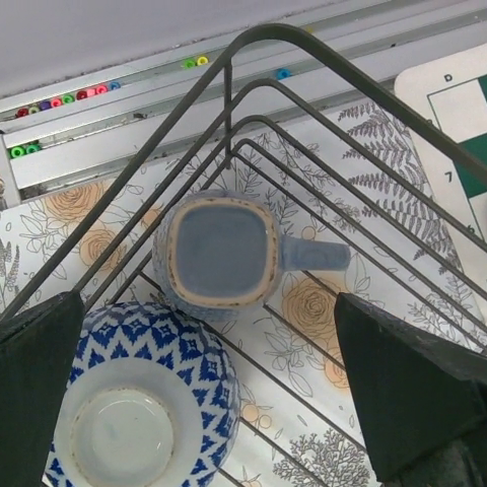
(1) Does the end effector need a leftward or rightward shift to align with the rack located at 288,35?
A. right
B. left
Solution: A
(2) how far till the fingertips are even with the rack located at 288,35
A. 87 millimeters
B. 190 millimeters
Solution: A
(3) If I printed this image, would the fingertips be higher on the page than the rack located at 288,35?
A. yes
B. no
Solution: B
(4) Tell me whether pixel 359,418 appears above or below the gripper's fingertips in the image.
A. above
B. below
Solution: B
